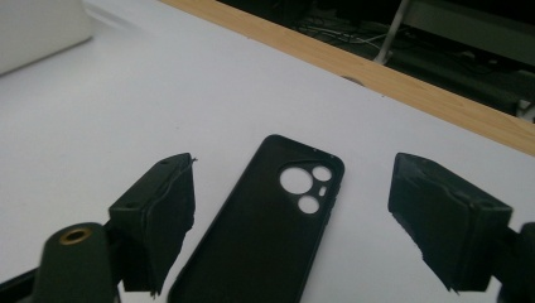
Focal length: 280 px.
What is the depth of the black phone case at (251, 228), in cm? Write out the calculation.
Real span ~ 7.8 cm
Opposite edges: (217, 216), (315, 251)
Span in the image = sqrt((315 - 217)**2 + (251 - 216)**2) = 104 px
Depth = focal length * real span / span in the image = 280 * 7.8 / 104 = 21.0 cm
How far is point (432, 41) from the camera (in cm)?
173.3
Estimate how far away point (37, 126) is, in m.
0.257
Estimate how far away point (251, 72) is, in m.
0.338
